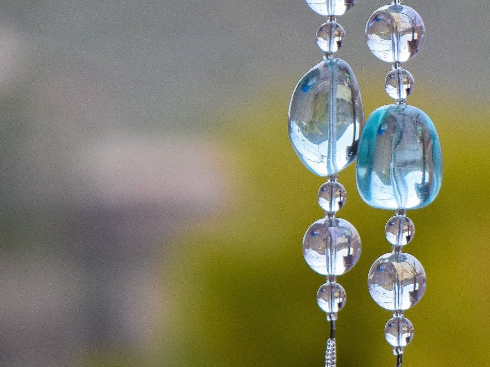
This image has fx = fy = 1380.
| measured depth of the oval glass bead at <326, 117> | 28.7 cm |
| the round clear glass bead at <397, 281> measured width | 1.2 cm |
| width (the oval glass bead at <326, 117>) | 1.6 cm |
